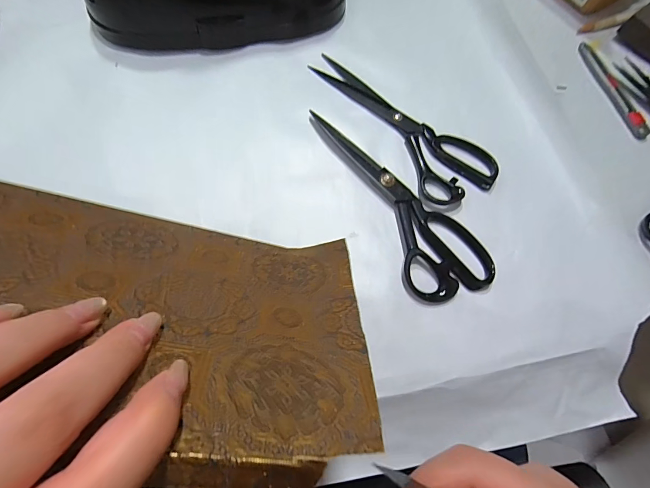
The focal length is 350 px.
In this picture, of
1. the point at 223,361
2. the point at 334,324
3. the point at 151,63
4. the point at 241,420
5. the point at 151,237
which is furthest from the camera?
the point at 151,63

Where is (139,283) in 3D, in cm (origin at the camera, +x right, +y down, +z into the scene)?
(-9.4, 2.0, 17.8)

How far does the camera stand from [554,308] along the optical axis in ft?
1.074

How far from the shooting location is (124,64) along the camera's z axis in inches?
16.14

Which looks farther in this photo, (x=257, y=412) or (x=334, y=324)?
(x=334, y=324)

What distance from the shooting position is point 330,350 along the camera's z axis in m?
0.176

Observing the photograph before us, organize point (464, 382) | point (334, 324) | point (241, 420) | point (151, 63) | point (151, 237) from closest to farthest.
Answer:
1. point (241, 420)
2. point (334, 324)
3. point (151, 237)
4. point (464, 382)
5. point (151, 63)

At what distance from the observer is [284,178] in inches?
14.62

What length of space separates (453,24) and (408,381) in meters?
0.427

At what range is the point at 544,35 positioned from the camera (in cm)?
43.7

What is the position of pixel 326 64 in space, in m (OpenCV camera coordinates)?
(0.001, -0.215, 0.421)

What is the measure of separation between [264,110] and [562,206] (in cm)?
33.2

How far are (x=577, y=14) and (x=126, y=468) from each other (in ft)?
2.098

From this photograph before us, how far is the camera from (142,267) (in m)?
0.189

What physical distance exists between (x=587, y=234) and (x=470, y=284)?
5.30 inches

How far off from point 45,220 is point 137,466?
0.162m

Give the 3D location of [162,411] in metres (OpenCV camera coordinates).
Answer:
(-0.052, 0.054, 0.112)

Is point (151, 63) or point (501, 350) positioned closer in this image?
point (501, 350)

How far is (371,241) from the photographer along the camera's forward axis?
341mm

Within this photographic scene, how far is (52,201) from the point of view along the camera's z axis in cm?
21.7

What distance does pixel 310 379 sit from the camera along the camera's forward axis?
15.7cm

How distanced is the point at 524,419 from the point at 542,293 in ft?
0.377
